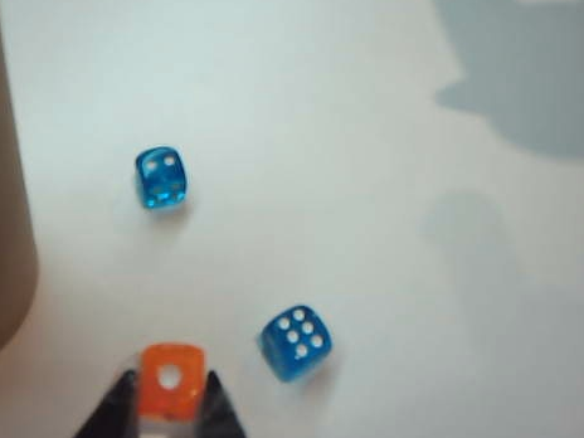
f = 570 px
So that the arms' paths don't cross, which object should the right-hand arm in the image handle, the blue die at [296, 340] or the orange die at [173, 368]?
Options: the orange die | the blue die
the blue die
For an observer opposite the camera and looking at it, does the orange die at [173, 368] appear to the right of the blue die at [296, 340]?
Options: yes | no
yes
